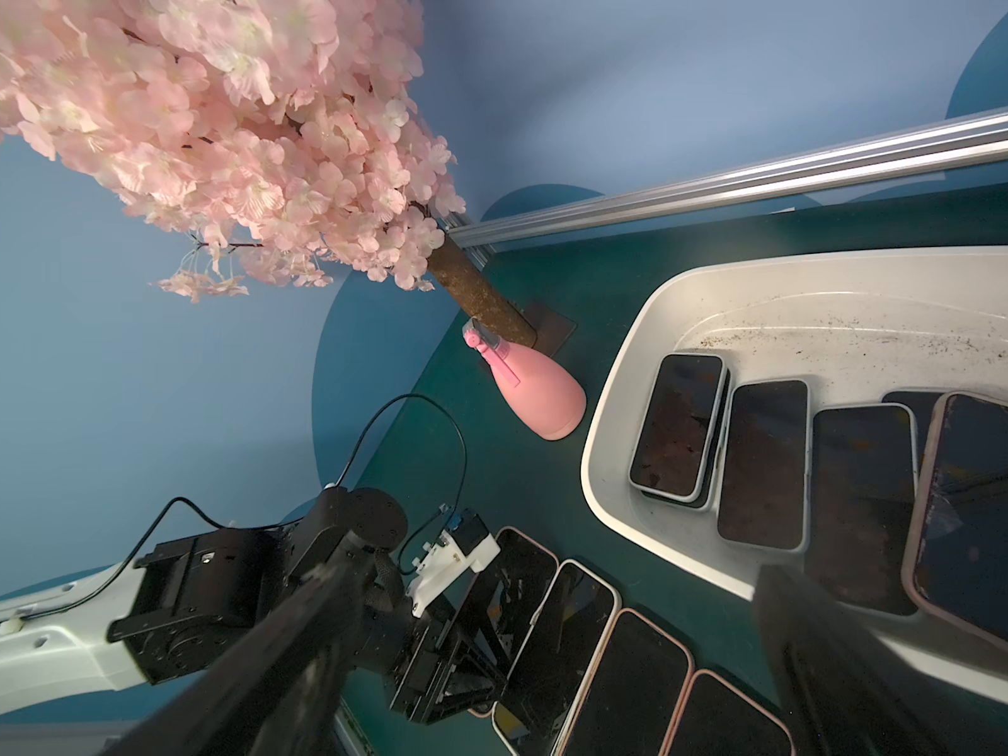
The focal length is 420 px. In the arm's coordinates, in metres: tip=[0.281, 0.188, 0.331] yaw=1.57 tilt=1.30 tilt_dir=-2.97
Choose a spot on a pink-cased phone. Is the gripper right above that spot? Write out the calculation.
Pink-cased phone: at (994, 524)
Where the gripper would land: (799, 744)
Gap right in the image ≈ 0.153 m
Gap up in the image ≈ 0.093 m
Image right, in the arm's axes = (cos(yaw), sin(yaw)) = (cos(1.57), sin(1.57)) = (0.001, 1.000)
Image up, in the arm's axes = (-sin(yaw), cos(yaw)) = (-1.000, 0.001)
Move = gap right × image right + gap up × image up = 0.153 × (0.001, 1.000) + 0.093 × (-1.000, 0.001) = (-0.093, 0.153) m
New position = tip + move = (0.281, 0.188) + (-0.093, 0.153) = (0.188, 0.341) m
Length of the move = √((-0.093)² + 0.153²) = 0.179 m
Lined up (within 0.02 m)? 0.179 ≥ 0.02, so no
